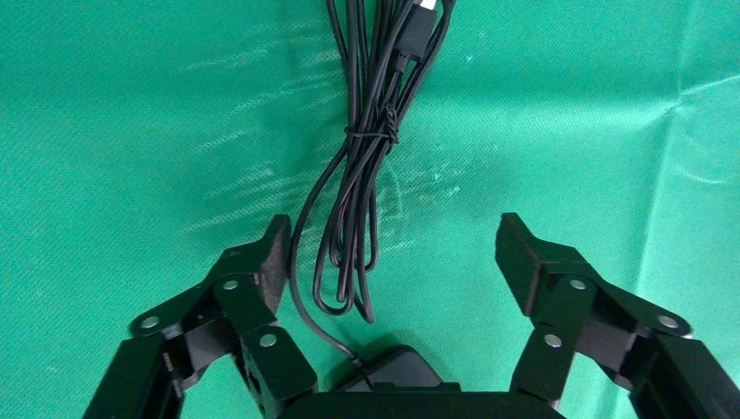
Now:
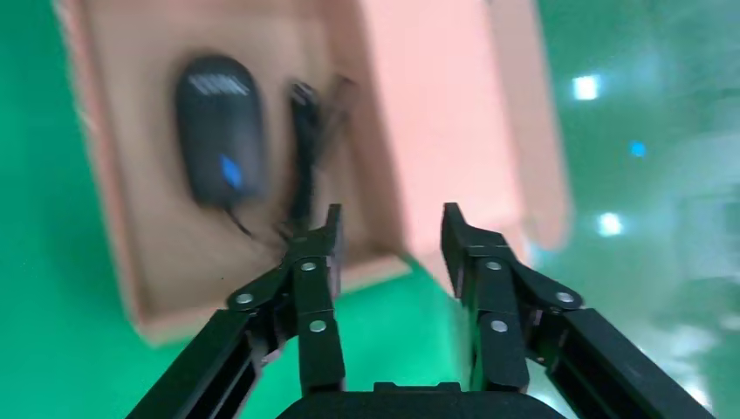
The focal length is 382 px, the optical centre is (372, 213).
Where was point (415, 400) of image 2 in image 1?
on the gripper
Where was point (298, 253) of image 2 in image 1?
on the gripper
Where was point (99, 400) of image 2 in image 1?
out of view
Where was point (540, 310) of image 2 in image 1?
on the gripper
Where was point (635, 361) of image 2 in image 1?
on the gripper
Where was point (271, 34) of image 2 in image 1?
out of view
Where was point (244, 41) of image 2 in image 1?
out of view
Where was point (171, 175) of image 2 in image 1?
out of view
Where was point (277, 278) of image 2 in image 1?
on the gripper
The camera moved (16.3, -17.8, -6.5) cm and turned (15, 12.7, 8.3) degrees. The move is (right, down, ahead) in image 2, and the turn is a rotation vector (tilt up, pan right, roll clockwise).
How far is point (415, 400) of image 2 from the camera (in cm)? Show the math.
In image 1: it moves with the camera, so can't triangulate
Depth by eye ≈ 6.9 cm
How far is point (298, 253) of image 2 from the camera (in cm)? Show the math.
In image 1: it moves with the camera, so can't triangulate
Depth by eye ≈ 12.3 cm
